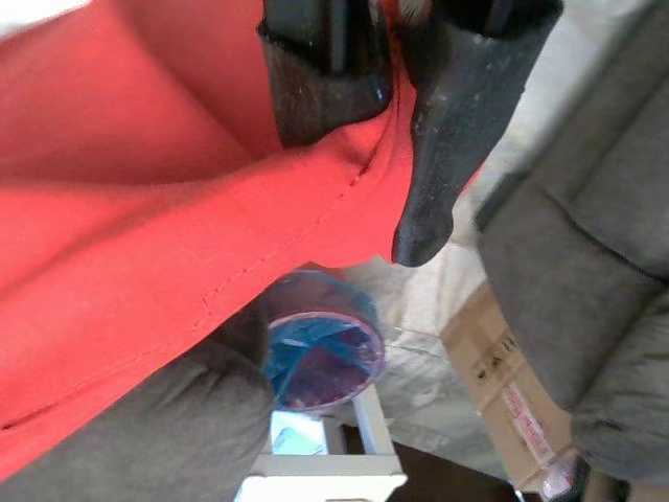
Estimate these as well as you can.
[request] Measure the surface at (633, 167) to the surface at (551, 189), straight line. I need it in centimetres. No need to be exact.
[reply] 17 cm
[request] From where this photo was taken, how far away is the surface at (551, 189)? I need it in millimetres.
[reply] 748 mm
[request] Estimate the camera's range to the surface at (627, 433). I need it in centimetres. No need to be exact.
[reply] 50 cm
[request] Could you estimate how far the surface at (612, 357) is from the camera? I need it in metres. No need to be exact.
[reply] 0.54 m
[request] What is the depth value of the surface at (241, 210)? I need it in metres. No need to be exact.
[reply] 0.06 m
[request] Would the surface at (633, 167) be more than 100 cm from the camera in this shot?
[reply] no
